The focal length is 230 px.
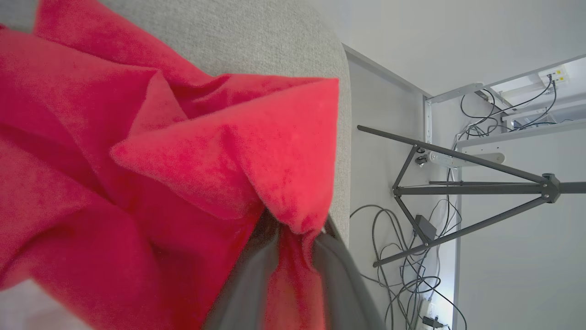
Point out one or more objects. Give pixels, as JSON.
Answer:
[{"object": "cables", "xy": [398, 239]}, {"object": "garment", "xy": [151, 160]}]

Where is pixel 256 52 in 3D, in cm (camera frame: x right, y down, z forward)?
(-3.4, -10.7, 21.4)

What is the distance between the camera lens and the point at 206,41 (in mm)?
185

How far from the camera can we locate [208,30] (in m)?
0.189

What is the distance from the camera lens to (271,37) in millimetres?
229

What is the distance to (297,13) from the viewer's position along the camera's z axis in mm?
265

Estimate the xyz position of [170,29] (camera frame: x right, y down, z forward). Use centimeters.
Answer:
(-9.3, -10.4, 17.0)

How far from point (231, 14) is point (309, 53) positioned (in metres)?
0.094

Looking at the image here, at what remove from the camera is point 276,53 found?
0.750ft

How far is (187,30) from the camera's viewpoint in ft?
0.582

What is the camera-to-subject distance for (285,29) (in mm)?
244

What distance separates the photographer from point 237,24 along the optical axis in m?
0.207
